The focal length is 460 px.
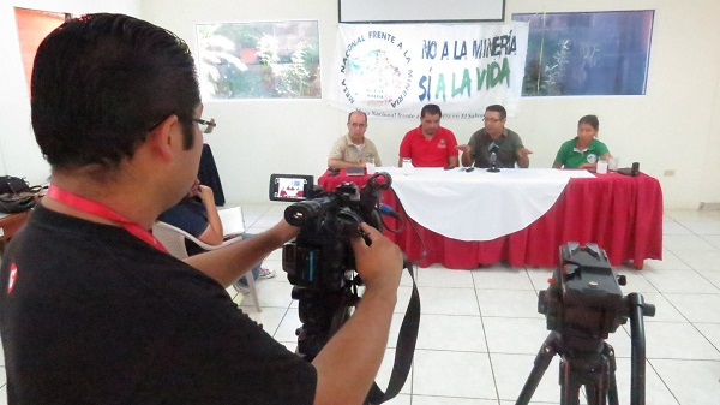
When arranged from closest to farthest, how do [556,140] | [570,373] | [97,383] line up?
[97,383], [570,373], [556,140]

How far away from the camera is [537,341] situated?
7.39 feet

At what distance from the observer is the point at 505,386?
192cm

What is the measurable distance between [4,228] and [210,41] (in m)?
2.92

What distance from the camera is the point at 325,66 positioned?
4.63 m

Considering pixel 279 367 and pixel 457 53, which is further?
pixel 457 53

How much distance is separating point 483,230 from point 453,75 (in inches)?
78.6

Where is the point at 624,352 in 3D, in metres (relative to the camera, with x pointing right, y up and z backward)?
(1.23, -0.70, -2.14)

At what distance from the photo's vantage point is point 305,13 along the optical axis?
178 inches

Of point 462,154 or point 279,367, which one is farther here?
point 462,154

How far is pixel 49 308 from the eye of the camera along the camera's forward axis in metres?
0.47

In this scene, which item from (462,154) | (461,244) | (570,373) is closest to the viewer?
(570,373)

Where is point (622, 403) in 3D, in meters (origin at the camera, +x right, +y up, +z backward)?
(0.99, -0.76, -1.75)

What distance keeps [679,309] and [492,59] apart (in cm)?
271

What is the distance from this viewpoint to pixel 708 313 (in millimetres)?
2510

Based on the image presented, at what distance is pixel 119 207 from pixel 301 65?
14.3 ft

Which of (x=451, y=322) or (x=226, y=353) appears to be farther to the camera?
(x=451, y=322)

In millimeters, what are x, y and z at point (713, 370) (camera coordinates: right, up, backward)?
(1538, -731, -2008)

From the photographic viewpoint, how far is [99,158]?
1.72 ft

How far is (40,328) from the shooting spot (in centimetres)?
47

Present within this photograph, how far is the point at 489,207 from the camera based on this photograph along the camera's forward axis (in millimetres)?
3006

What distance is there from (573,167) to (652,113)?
1.43m

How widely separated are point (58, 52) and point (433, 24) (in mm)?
4267
